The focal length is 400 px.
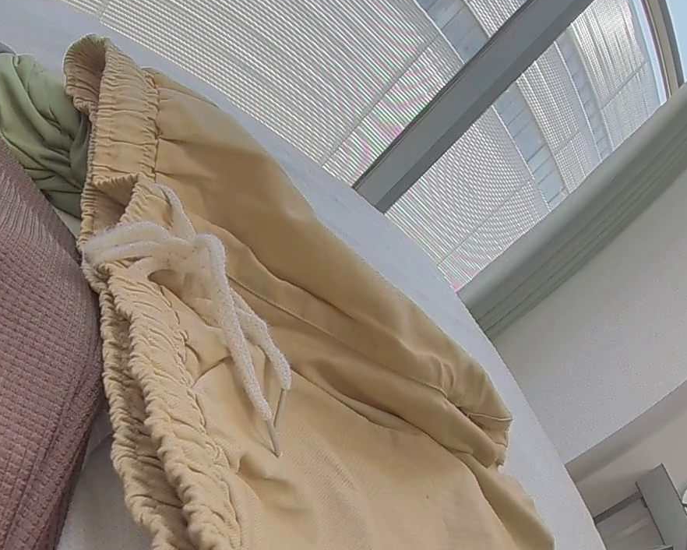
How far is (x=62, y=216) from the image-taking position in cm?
18.1

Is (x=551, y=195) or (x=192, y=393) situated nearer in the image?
(x=192, y=393)

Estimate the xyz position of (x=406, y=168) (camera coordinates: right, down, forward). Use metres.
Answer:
(0.239, -0.389, 1.565)

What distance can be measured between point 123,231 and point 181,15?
1.21 metres

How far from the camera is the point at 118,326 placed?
4.15 inches

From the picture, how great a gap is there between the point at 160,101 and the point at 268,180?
0.218 ft

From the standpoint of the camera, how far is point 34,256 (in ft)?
0.32

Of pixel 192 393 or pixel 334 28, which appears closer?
pixel 192 393

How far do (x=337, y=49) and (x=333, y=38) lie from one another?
3.8cm

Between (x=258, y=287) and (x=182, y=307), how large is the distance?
0.224 feet

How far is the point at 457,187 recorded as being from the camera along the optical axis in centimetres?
175.5

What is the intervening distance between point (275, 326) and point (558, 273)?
2205mm

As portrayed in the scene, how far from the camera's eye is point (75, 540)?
7.6 cm

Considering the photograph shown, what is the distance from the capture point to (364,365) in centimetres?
22.8

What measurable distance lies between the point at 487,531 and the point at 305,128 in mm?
1385

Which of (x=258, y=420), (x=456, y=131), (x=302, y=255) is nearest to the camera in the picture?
(x=258, y=420)

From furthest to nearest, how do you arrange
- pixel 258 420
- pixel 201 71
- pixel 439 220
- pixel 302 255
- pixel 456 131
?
pixel 439 220 > pixel 456 131 > pixel 201 71 > pixel 302 255 > pixel 258 420

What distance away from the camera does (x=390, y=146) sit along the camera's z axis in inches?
63.33

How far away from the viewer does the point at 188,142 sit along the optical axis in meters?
0.18

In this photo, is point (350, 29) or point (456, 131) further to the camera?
point (456, 131)

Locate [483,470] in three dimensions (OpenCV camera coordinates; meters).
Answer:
(0.117, 0.143, 0.299)

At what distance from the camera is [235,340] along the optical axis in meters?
0.14

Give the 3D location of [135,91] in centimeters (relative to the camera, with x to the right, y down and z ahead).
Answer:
(-9.3, -9.5, 17.9)
